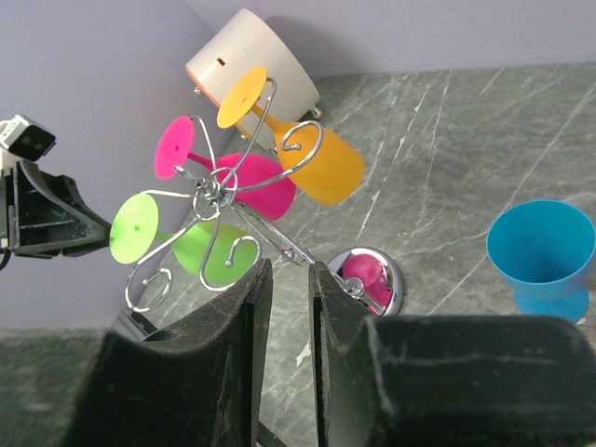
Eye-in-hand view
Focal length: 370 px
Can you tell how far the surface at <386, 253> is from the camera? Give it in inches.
23.1 inches
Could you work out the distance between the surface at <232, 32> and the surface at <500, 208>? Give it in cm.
56.6 centimeters
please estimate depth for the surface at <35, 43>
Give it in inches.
26.9 inches
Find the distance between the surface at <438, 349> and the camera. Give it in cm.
3.3 centimeters
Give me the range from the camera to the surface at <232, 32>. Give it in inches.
27.3 inches
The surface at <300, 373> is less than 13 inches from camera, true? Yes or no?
No
